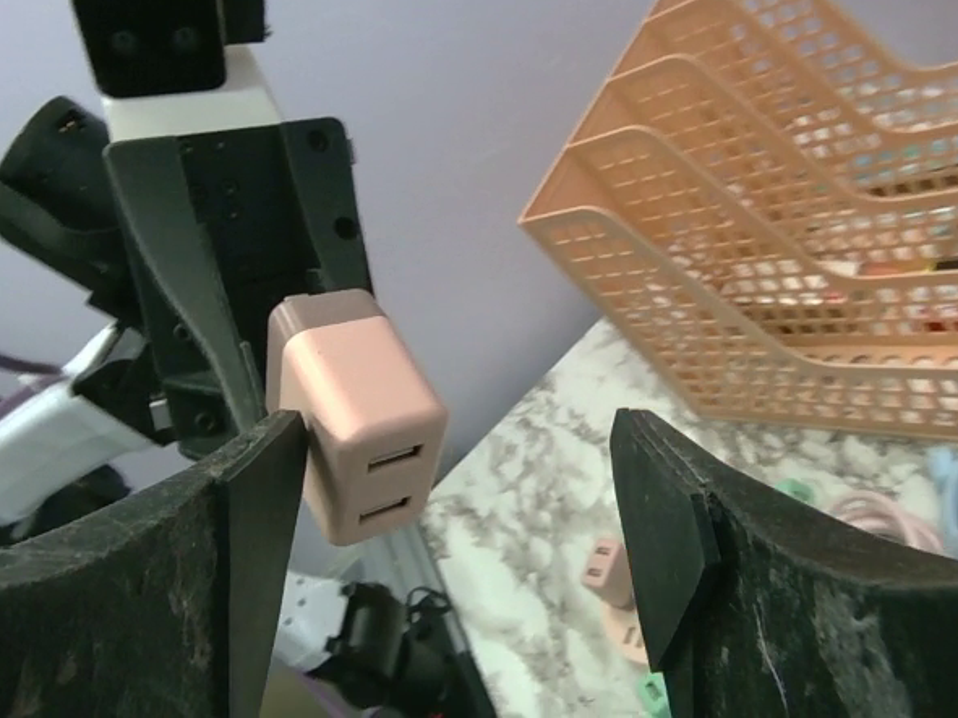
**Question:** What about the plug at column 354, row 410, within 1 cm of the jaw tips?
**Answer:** no

